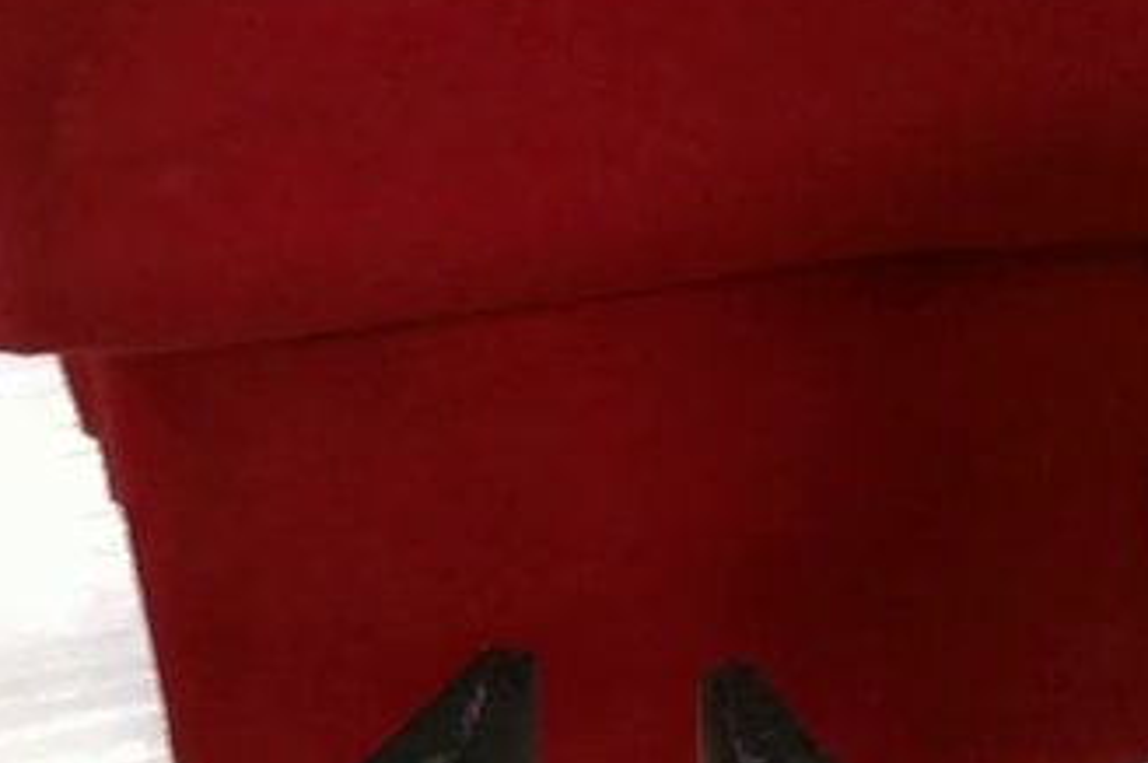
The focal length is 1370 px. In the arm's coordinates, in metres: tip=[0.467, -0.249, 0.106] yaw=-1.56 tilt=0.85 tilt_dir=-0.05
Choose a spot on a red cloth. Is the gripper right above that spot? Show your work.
Red cloth: pixel (642, 176)
Spot straight below the gripper: (605, 622)
Offset right in the picture ≈ 0.004 m
Offset up in the picture ≈ 0.060 m
Picture right, in the arm's axes = (cos(yaw), sin(yaw)) = (cos(-1.56), sin(-1.56)) = (0.011, -1.000)
Picture up, in the arm's axes = (-sin(yaw), cos(yaw)) = (1.000, 0.011)
Move = offset right × picture right + offset up × picture up = 0.004 × (0.011, -1.000) + 0.060 × (1.000, 0.011) = (0.060, -0.003) m
Target = tip + move = (0.467, -0.249) + (0.060, -0.003) = (0.527, -0.252) m
Length of the move = √(0.060² + (-0.003)²) = 0.060 m
Lined up (within 0.02 m)? 0.060 ≥ 0.02, so no
